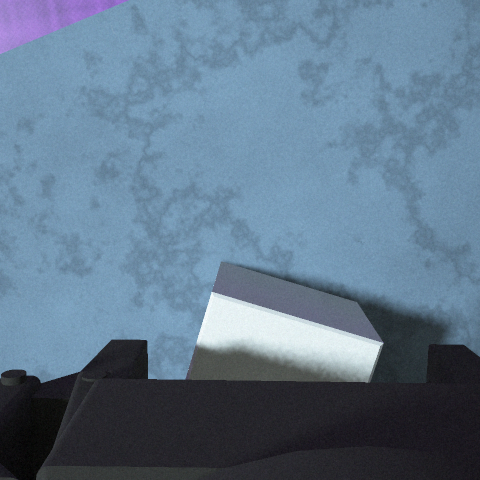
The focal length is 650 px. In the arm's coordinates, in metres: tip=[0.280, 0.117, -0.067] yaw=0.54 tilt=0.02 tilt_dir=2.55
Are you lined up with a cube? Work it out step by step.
Cube: pixel (281, 333)
Where the gripper would land: (286, 370)
Error right in the picture ≈ -0.001 m
Error up in the picture ≈ 0.010 m
Picture right, in the arm's axes = (cos(yaw), sin(yaw)) = (cos(0.54), sin(0.54)) = (0.858, 0.514)
Picture up, in the arm's axes = (-sin(yaw), cos(yaw)) = (-0.514, 0.858)
Move = error right × picture right + error up × picture up = -0.001 × (0.858, 0.514) + 0.010 × (-0.514, 0.858) = (-0.006, 0.008) m
Goal = tip + move = (0.280, 0.117) + (-0.006, 0.008) = (0.274, 0.125) m
Length of the move = √((-0.006)² + 0.008²) = 0.010 m
Lined up (within 0.02 m)? 0.010 < 0.02, so yes
